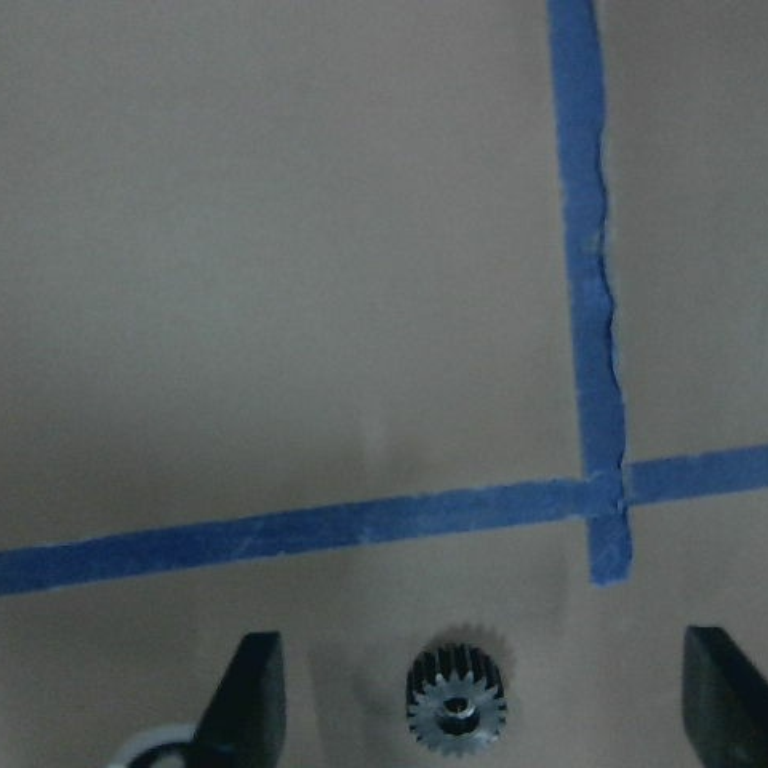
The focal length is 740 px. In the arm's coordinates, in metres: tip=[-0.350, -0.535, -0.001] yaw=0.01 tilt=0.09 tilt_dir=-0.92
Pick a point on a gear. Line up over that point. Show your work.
Gear: at (455, 684)
Going straight down, the gripper lands at: (475, 636)
Error right in the picture ≈ -0.005 m
Error up in the picture ≈ -0.009 m
Picture right, in the arm's axes = (cos(yaw), sin(yaw)) = (cos(0.01), sin(0.01)) = (1.000, 0.010)
Picture up, in the arm's axes = (-sin(yaw), cos(yaw)) = (-0.010, 1.000)
Move = error right · picture right + error up · picture up = -0.005 · (1.000, 0.010) + (-0.009) · (-0.010, 1.000) = (-0.005, -0.009) m
Goal = tip + move = (-0.350, -0.535) + (-0.005, -0.009) = (-0.355, -0.544) m
Length of the move = √((-0.005)² + (-0.009)²) = 0.010 m
Lined up to begin with (within 0.02 m)? 0.010 < 0.02, so yes
